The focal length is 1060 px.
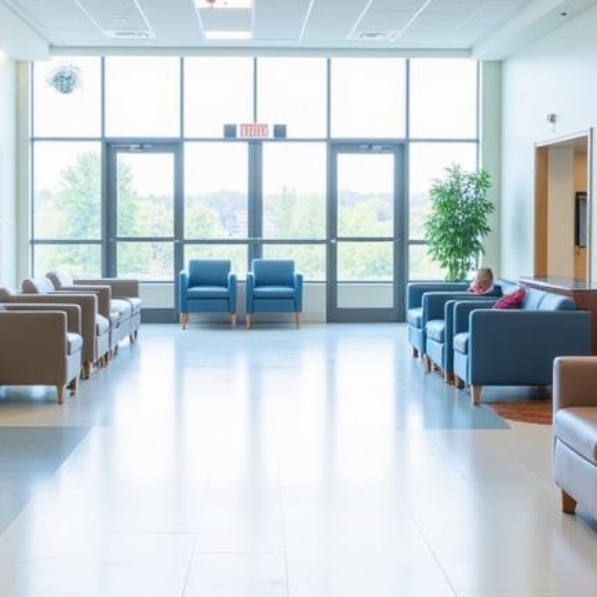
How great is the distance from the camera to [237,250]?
15107 millimetres

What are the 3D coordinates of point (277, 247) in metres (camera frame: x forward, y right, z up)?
(15.08, -0.30, 0.73)

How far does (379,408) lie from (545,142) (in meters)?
4.67

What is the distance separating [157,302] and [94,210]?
5.22 ft

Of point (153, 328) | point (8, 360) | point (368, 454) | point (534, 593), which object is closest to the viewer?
point (534, 593)

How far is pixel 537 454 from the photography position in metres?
7.06

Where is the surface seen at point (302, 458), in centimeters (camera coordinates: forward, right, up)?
(676, 2, -100)

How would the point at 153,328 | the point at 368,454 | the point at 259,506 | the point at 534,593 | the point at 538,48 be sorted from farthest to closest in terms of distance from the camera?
1. the point at 153,328
2. the point at 538,48
3. the point at 368,454
4. the point at 259,506
5. the point at 534,593

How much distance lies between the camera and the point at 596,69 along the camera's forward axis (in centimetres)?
999

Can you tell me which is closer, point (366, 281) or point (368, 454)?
point (368, 454)

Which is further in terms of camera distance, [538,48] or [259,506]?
[538,48]

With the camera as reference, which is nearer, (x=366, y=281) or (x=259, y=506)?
(x=259, y=506)

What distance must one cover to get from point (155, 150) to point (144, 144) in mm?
186

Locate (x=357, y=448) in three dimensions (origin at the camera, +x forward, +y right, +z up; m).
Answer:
(7.04, 0.38, -0.97)

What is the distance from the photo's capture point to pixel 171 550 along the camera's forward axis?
4869 millimetres

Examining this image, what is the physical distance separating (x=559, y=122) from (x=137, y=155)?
20.1ft

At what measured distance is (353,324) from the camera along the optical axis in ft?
49.3

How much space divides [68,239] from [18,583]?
1075 cm

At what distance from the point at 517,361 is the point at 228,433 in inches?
110

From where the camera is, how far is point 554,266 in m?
12.5

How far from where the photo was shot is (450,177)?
14308 mm

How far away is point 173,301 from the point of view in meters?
15.1

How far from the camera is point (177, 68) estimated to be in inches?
580
